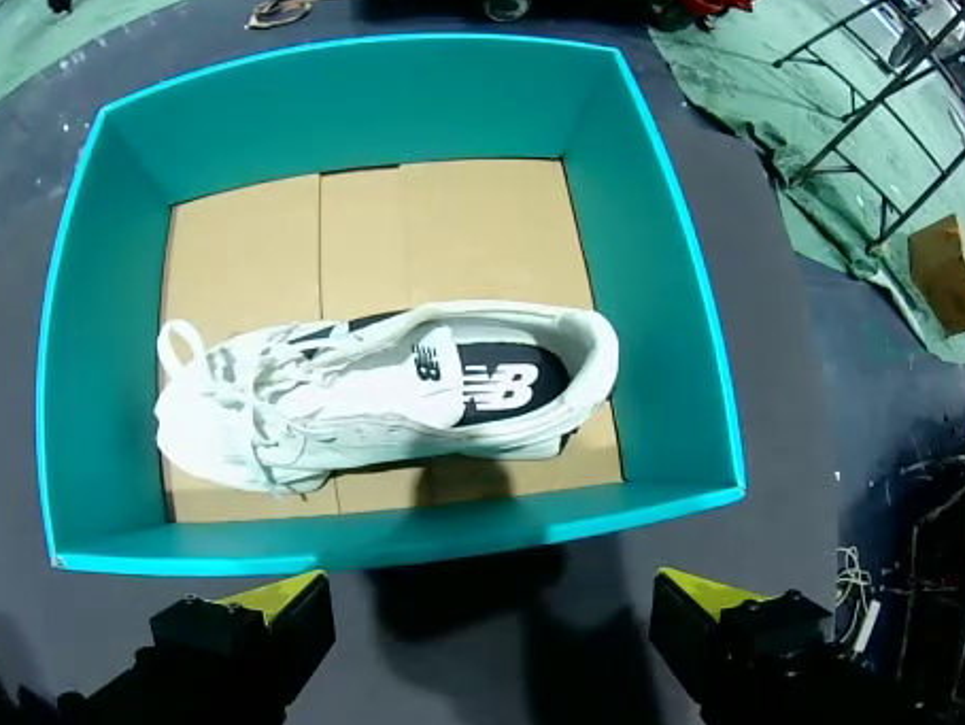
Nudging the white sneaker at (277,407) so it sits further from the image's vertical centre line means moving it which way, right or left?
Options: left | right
left

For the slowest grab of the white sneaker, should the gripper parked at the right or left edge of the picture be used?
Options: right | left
right

